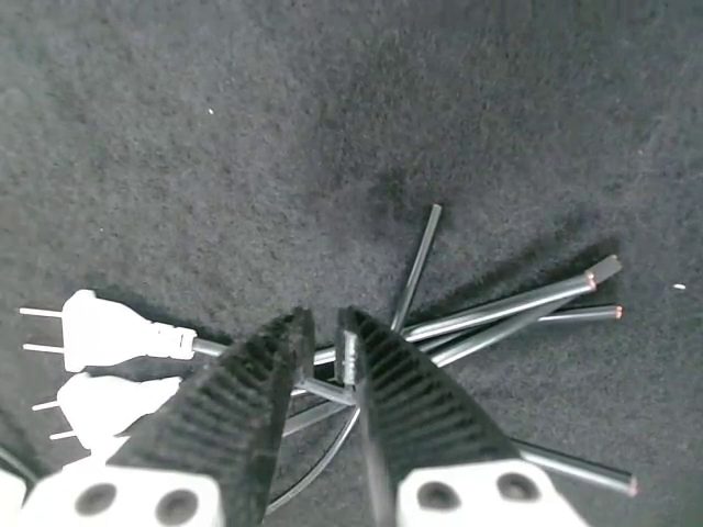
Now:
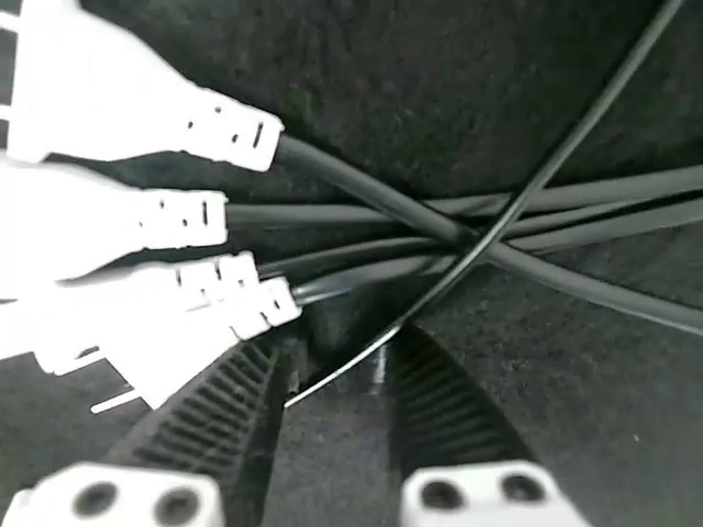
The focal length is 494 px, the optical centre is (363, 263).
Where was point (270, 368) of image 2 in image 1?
on the gripper
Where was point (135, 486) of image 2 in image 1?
on the gripper
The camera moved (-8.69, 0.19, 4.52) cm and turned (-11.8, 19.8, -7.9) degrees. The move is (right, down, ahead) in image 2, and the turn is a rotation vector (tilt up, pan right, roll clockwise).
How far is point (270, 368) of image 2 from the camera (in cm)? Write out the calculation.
Match in image 1: it moves with the camera, so can't triangulate
Estimated depth ≈ 10.5 cm
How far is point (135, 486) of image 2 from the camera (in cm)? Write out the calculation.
Match in image 1: it moves with the camera, so can't triangulate
Estimated depth ≈ 7.4 cm
